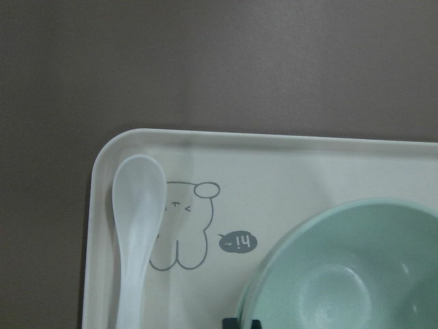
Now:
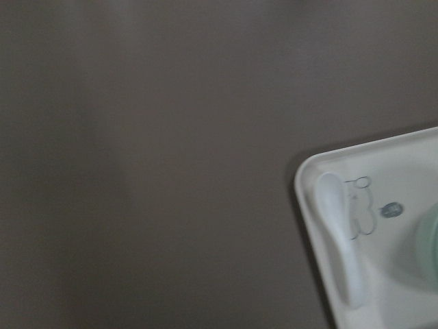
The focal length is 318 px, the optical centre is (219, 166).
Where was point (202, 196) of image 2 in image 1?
out of view
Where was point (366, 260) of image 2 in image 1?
[173, 307]
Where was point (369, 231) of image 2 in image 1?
[193, 265]
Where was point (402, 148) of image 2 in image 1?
[280, 159]
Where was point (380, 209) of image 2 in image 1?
[221, 236]
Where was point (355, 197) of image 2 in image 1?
[188, 208]
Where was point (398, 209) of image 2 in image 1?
[248, 243]
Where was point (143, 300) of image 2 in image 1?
out of view
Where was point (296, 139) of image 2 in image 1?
[128, 101]
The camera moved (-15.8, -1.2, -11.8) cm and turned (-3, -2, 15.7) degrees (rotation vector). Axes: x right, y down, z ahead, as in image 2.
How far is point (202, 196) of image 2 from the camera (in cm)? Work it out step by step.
In image 1: out of view, so can't triangulate
Estimated depth ≈ 33.9 cm
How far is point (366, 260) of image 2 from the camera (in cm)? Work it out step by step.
In image 1: (173, 307)
Lens distortion: small
Without the rotation = (173, 307) rotated by (3, 2, -15.7) degrees = (222, 293)
Disparity in x = 222 - 366 = -144 px
Pixels from centre = 222 - 219 = 3 px
Depth = (focal length × move right - pixels from centre × move ahead) / disparity = (318 × (-15.8) - 3 × (-11.8)) / (-144) = (-5024.4 - (-35.4)) / (-144) = -4989 / (-144) = 34.6 cm
